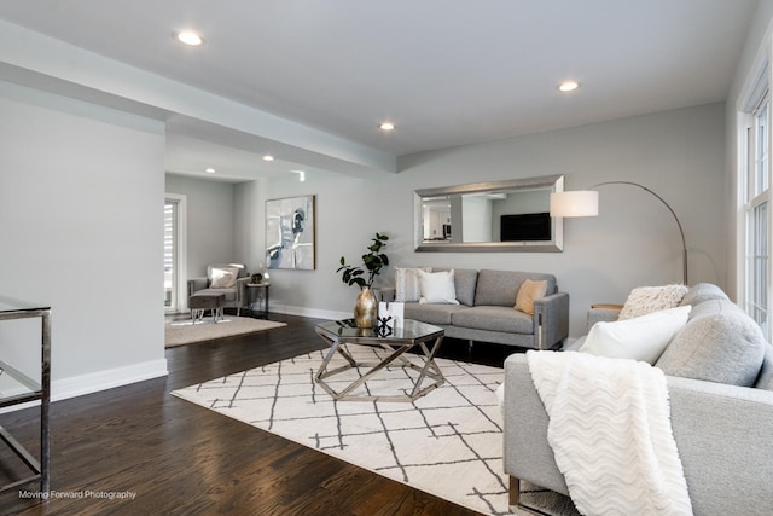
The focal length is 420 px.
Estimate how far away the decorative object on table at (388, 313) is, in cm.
335.0
